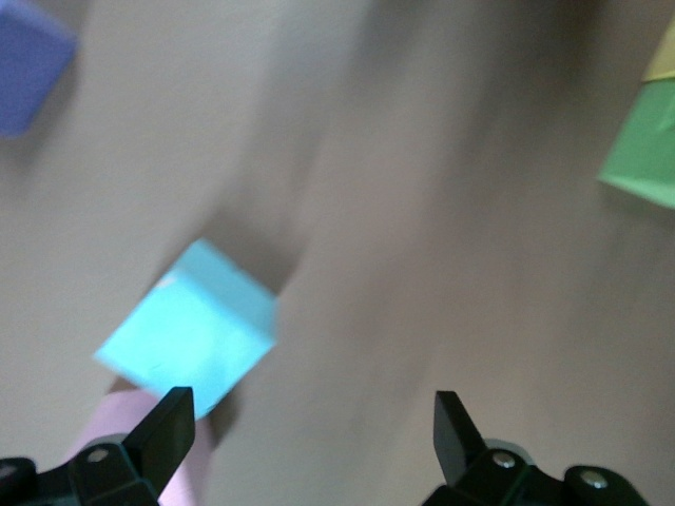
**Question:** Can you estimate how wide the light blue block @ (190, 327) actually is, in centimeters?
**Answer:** 8 cm

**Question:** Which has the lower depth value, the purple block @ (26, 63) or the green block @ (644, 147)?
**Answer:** the purple block

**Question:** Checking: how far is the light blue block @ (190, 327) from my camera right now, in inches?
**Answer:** 8 in

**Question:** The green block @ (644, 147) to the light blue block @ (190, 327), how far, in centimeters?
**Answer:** 27 cm

